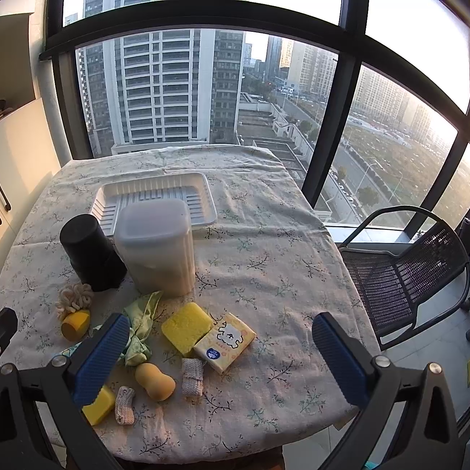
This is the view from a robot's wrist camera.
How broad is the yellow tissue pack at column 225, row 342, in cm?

About 5 centimeters.

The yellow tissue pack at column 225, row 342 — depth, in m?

Roughly 0.29 meters from the viewpoint.

